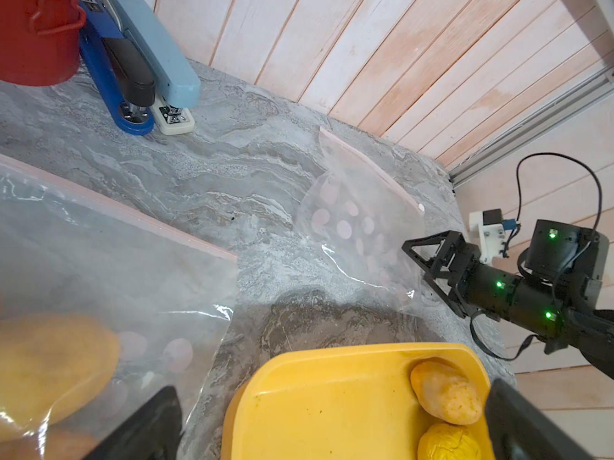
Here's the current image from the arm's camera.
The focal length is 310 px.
[INFO] TCP approach distance the plastic bag at x=107, y=295: 0.142 metres
[INFO] wrist-cam fingertip alignment to the yellow tray at x=327, y=421: left 0.006 metres and down 0.235 metres
[INFO] left/right shift for the plastic bag at x=107, y=295: left 0.189 metres
[INFO] the yellow potato at x=6, y=379 offset from gripper (L/R): left 0.165 metres
[INFO] the yellow tray at x=327, y=421 range from camera: 0.324 metres
